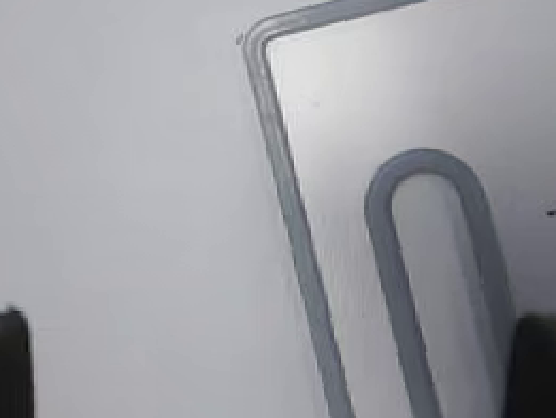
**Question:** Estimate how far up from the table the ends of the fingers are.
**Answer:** around 24.0 centimetres

